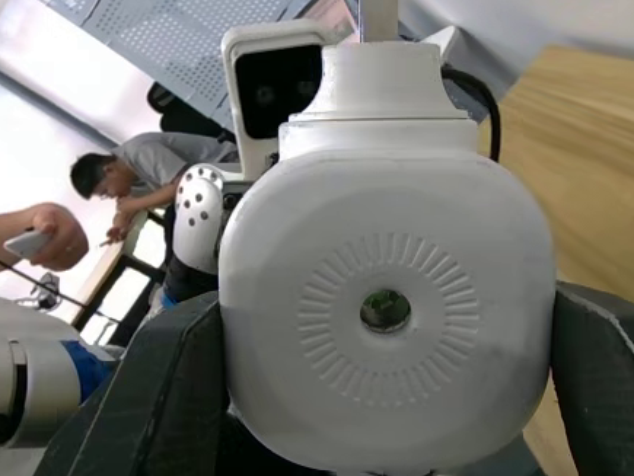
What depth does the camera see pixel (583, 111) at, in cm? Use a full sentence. Measured from the camera, pixel (583, 111) is 56.5 cm away.
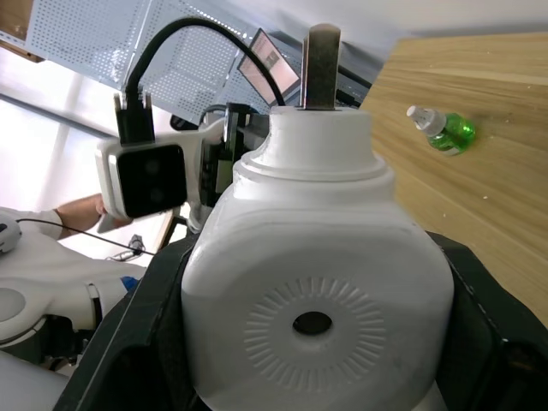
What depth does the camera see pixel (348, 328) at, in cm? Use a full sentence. Measured from the camera, pixel (348, 328) is 7.0 cm away.
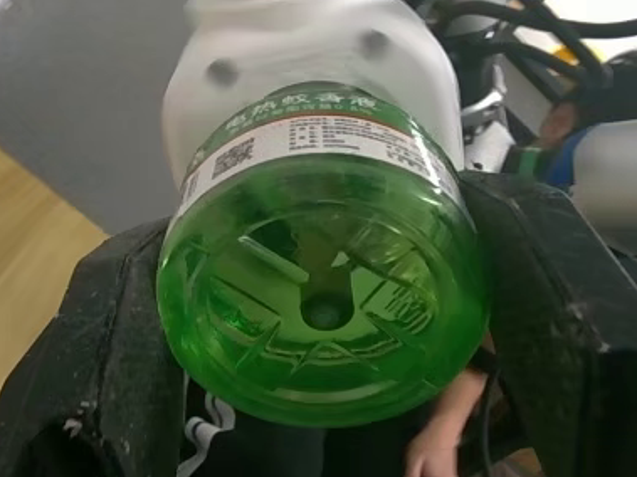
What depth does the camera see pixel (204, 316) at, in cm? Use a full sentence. Measured from the camera, pixel (204, 316) is 8.5 cm away.
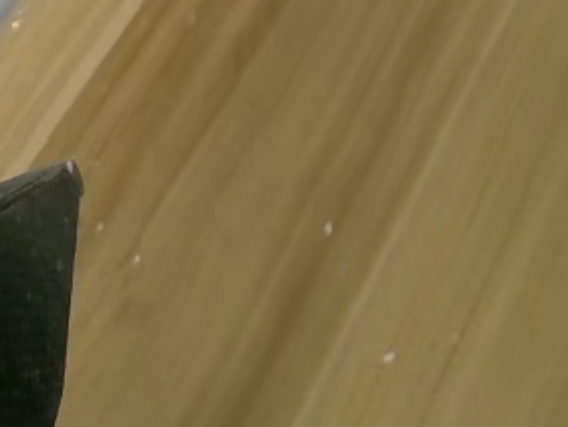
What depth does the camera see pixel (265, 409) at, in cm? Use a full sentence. Measured from the camera, pixel (265, 409) is 29.4 cm away.
